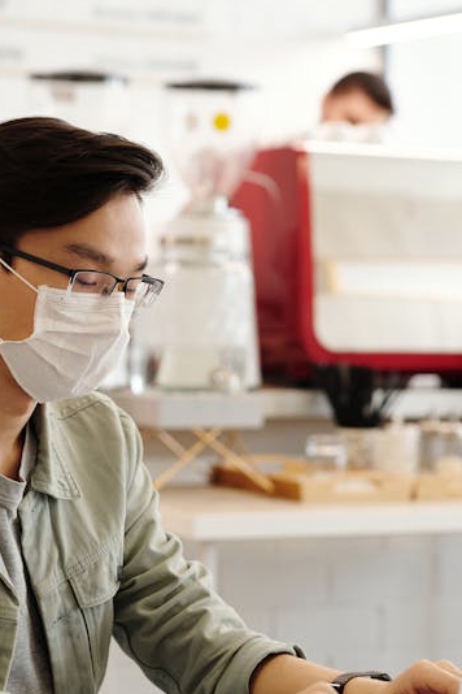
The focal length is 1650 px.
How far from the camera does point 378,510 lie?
3.39 m

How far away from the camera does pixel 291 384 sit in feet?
12.4

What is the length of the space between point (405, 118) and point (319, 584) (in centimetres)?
294

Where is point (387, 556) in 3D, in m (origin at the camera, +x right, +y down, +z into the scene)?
(0.37, 0.49, 3.91)

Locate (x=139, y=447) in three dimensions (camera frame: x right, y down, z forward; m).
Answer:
(-0.11, 0.12, 1.98)

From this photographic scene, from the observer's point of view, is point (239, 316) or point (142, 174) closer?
point (142, 174)

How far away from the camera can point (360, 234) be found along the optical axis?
12.4ft

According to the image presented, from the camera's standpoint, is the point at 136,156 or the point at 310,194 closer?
the point at 136,156

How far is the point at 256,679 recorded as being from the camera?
178 cm

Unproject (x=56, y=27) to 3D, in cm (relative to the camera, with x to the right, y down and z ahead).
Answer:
(-60, -110, 561)

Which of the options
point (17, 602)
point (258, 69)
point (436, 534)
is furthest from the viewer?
point (258, 69)

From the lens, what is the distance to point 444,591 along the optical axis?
4.00 meters

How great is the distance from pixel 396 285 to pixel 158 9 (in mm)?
2362

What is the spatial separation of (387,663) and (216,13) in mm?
2849

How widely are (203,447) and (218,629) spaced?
1.64m

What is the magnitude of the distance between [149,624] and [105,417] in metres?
0.25

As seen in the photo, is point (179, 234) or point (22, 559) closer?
point (22, 559)

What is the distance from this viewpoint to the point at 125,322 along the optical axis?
1.83m

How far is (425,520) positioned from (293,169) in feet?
2.83

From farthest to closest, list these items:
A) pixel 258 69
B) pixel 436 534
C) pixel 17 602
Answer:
pixel 258 69, pixel 436 534, pixel 17 602

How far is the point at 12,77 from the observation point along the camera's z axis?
5.52m

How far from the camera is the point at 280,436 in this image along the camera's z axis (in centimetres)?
382

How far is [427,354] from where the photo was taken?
3.81 metres
